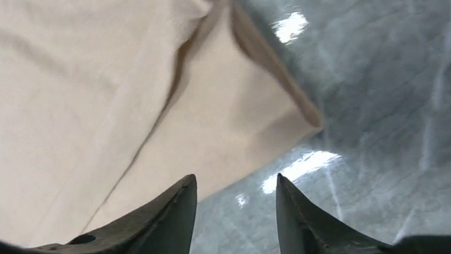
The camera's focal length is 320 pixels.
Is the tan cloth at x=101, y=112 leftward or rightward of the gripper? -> Left
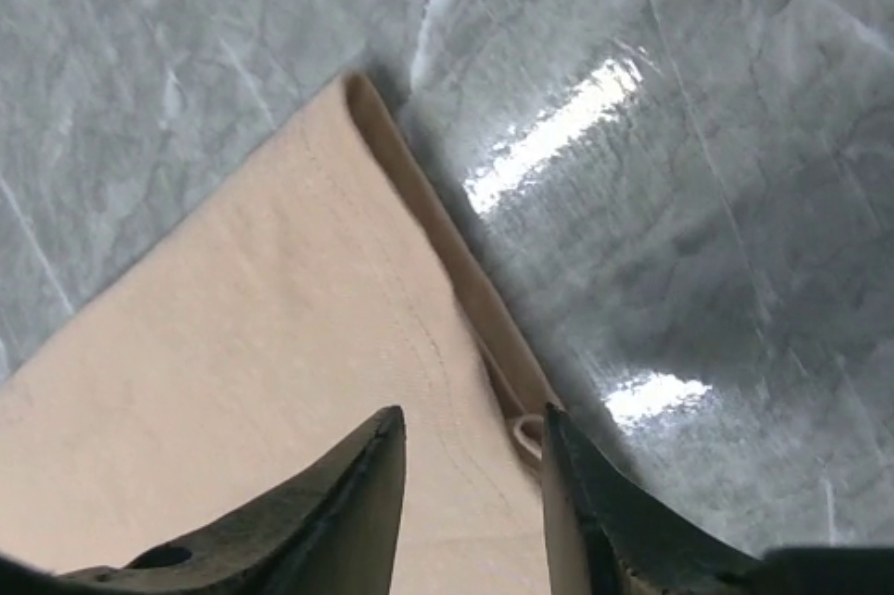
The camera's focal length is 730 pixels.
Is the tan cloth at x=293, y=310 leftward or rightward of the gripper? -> Left
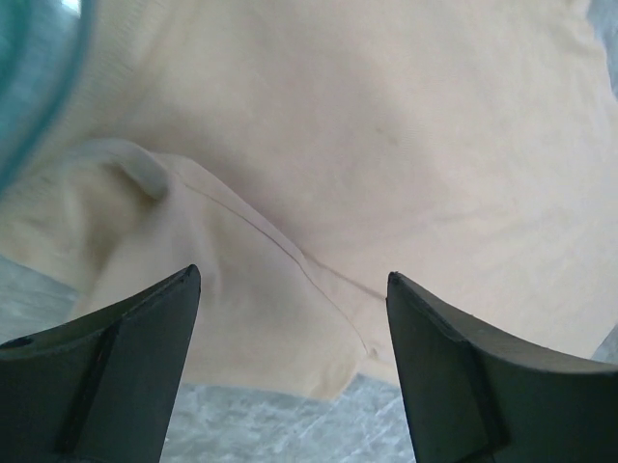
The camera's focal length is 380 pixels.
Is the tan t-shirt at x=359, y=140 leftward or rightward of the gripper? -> Right
